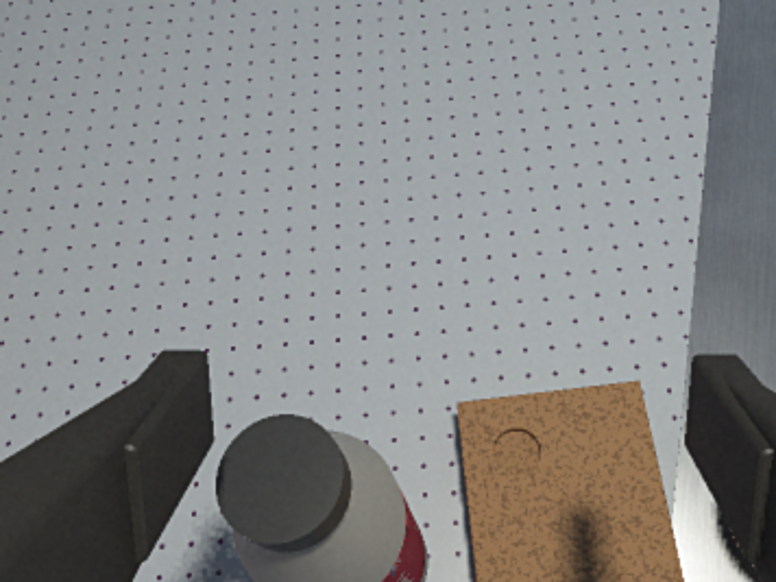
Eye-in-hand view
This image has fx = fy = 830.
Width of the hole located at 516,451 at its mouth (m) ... 0.019m
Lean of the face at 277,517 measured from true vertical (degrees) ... 90 deg
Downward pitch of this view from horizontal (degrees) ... 64 deg
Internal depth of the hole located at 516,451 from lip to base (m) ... 0.005m
